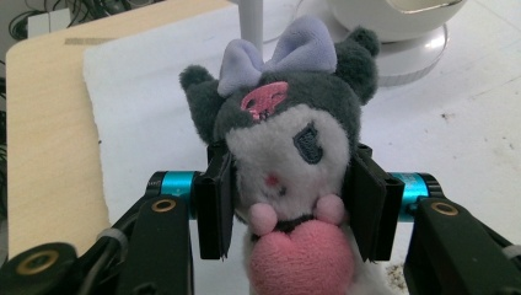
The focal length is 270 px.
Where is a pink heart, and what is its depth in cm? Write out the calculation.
Position in the image: (301, 262)
Opposite edges: (251, 257), (352, 257)
Apparent size = 352 - 251 = 101 px
Actual size ≈ 2.8 cm
Depth = focal length * actual size / apparent size = 270 * 2.8 / 101 = 7.5 cm
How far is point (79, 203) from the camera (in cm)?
22.7
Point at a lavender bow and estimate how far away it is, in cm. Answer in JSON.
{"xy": [305, 52], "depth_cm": 8.4}
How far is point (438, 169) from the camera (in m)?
0.225
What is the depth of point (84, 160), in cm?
25.0
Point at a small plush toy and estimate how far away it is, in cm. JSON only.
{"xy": [279, 107], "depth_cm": 8.1}
